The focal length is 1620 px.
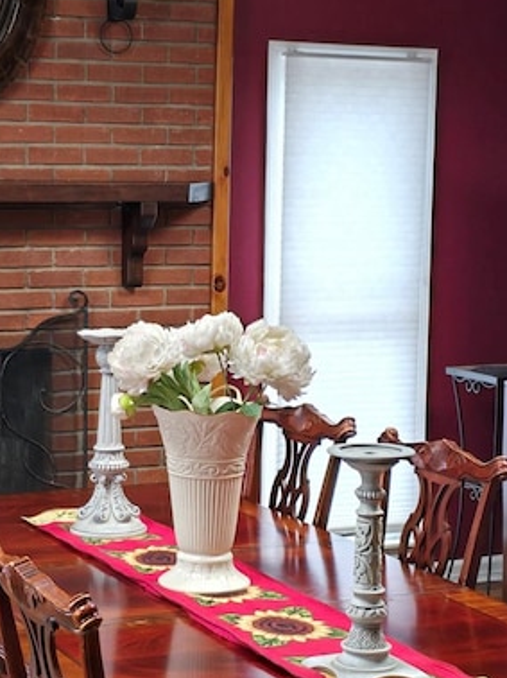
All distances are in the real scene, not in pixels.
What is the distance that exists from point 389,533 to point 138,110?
199 centimetres

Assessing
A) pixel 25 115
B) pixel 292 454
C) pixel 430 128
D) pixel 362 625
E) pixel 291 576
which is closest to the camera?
pixel 362 625

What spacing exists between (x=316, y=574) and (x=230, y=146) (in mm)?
2658

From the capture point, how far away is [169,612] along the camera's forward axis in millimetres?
3095

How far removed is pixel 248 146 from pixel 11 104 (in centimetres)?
99

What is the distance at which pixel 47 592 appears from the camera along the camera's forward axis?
2347 mm

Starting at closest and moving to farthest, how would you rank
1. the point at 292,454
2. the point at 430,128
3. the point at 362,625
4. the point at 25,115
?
1. the point at 362,625
2. the point at 292,454
3. the point at 25,115
4. the point at 430,128

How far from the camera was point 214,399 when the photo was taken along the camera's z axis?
3.06 meters

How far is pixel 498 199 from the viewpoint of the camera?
6.47 metres

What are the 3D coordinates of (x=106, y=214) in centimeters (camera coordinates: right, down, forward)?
(-50, -42, 549)

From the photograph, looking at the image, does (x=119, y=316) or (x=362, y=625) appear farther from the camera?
(x=119, y=316)

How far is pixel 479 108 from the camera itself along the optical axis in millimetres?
6378

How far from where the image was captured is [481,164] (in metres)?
6.41

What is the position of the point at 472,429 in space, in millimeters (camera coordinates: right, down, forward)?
(862, 358, 6510)

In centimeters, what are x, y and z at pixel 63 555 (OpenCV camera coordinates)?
(-41, 47, 351)

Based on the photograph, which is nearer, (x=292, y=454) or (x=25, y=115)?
(x=292, y=454)

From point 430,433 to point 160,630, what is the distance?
142 inches

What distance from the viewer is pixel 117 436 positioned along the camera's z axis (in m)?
3.69

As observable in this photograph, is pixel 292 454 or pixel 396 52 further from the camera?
pixel 396 52

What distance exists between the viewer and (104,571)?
11.1 ft

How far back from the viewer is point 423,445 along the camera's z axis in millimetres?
3716

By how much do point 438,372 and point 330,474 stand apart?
2.52m

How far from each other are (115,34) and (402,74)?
1268 millimetres
